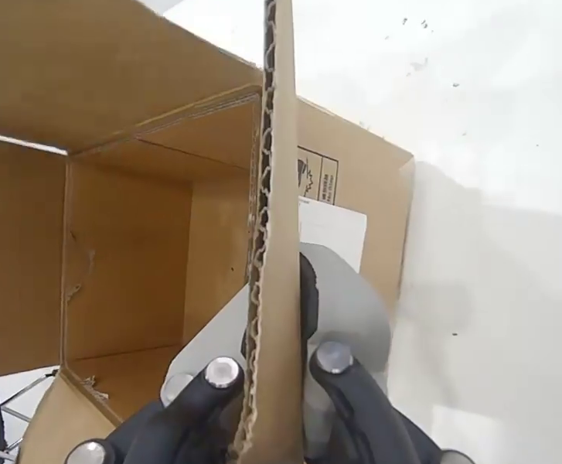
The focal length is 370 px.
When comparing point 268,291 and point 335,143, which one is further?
point 335,143

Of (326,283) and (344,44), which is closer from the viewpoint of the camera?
(326,283)

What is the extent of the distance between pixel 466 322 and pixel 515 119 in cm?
15.4

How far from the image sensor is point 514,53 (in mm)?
283

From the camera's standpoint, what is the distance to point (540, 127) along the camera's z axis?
10.27 inches

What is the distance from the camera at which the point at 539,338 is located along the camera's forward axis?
0.774 ft

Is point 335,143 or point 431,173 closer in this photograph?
point 335,143

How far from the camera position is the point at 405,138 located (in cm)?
33.6

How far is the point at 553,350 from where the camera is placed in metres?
0.23

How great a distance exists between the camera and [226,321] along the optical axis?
0.10 meters

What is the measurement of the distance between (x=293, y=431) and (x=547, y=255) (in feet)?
0.78

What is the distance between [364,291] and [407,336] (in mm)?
214

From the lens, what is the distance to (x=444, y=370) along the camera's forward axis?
27.0cm

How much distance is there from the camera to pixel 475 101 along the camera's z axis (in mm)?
299

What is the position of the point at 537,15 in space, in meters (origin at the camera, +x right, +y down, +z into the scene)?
(0.189, -0.160, 0.276)

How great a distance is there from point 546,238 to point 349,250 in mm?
141

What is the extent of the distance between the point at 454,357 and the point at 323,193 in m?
0.17

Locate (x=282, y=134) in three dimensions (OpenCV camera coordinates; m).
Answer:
(0.000, -0.025, 0.098)

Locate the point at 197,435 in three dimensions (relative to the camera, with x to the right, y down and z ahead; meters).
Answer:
(-0.018, 0.042, 0.073)

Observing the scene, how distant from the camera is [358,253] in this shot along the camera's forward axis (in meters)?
0.23

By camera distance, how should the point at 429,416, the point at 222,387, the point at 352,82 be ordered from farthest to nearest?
the point at 352,82 → the point at 429,416 → the point at 222,387

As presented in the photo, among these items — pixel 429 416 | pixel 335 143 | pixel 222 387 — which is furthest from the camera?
pixel 429 416

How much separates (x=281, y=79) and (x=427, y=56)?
11.53 inches
